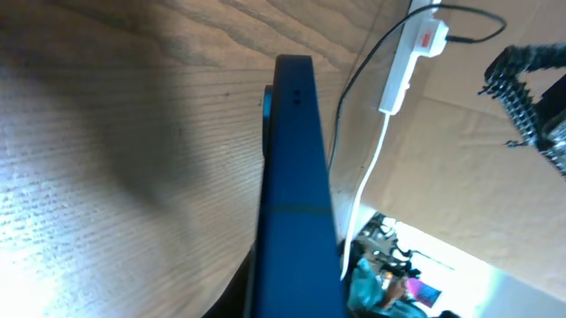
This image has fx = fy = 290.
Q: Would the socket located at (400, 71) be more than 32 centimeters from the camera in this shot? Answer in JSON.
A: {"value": true}
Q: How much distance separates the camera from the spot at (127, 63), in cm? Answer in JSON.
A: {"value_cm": 12}
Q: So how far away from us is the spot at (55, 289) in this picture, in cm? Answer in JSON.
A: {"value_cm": 13}
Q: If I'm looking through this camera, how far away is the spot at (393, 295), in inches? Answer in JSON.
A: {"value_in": 78}
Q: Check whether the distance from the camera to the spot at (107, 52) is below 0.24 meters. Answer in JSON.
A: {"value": true}
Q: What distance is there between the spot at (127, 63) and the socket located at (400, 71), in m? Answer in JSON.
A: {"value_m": 0.42}
